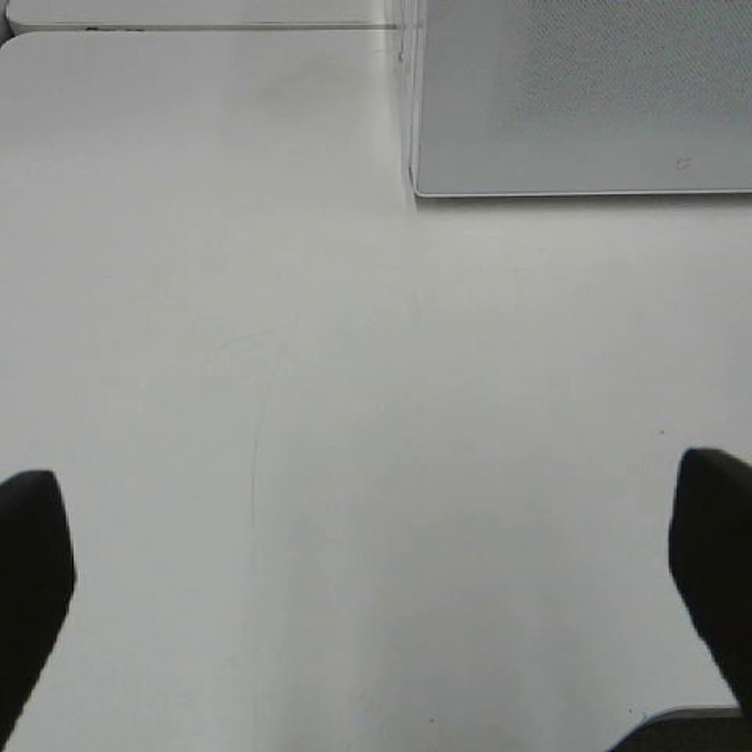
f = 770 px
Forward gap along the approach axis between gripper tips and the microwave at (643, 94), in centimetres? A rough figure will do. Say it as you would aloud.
forty centimetres
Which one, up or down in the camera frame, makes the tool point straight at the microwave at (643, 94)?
up
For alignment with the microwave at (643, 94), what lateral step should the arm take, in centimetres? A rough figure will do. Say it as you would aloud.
right by seventeen centimetres
